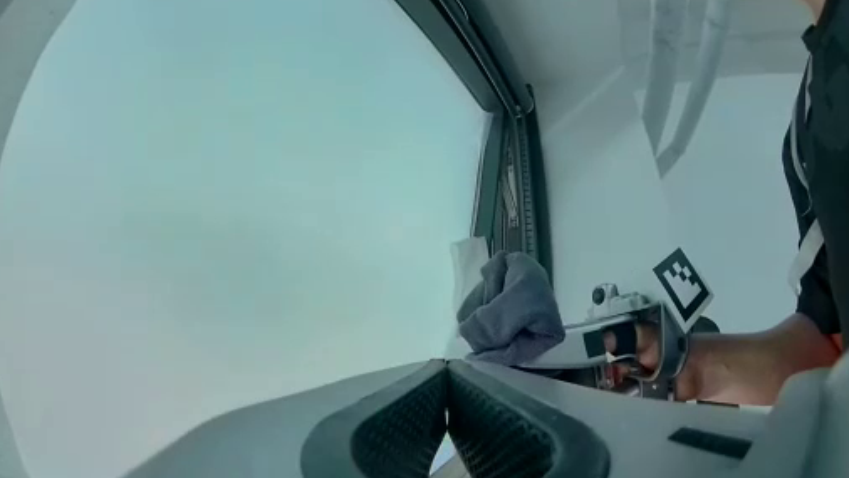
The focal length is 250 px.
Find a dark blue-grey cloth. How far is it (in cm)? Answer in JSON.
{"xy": [507, 319], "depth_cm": 15.4}
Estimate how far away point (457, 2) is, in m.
0.333
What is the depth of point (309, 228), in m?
0.281
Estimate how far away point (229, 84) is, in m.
0.185
